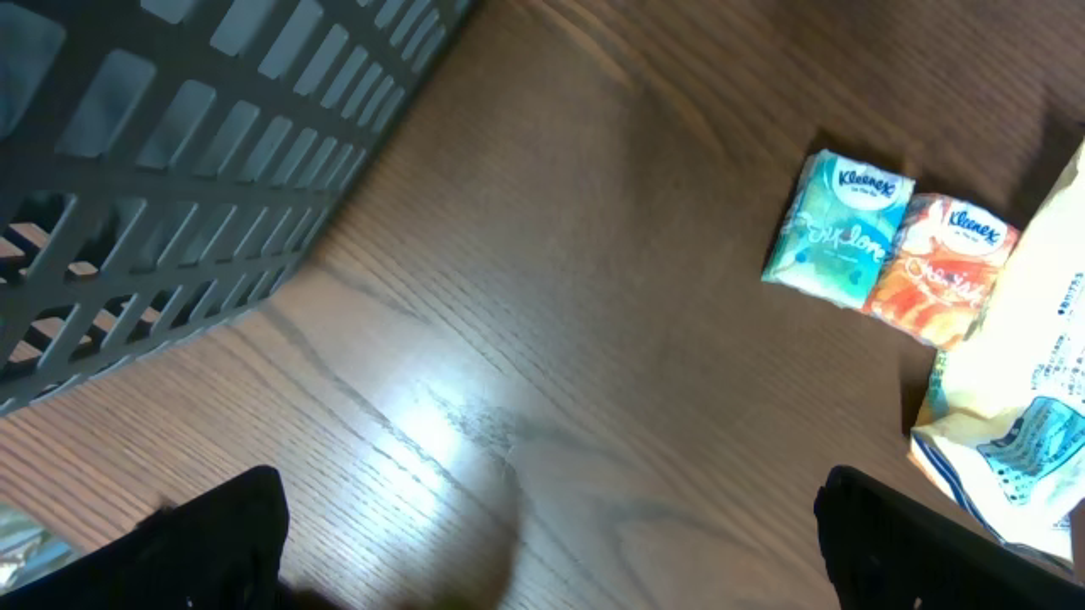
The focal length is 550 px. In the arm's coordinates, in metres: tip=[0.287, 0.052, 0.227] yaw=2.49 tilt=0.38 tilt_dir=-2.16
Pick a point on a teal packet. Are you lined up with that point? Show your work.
Teal packet: at (845, 214)
Where the gripper would land: (556, 333)
Gap right in the image ≈ 0.151 m
Gap up in the image ≈ 0.069 m
Image right, in the arm's axes = (cos(yaw), sin(yaw)) = (cos(2.49), sin(2.49)) = (-0.795, 0.606)
Image up, in the arm's axes = (-sin(yaw), cos(yaw)) = (-0.606, -0.795)
Move = gap right × image right + gap up × image up = 0.151 × (-0.795, 0.606) + 0.069 × (-0.606, -0.795) = (-0.162, 0.037) m
New position = tip + move = (0.287, 0.052) + (-0.162, 0.037) = (0.125, 0.089) m
Distance to move = √((-0.162)² + 0.037²) = 0.166 m
Lined up (within 0.02 m)? 0.166 ≥ 0.02, so no
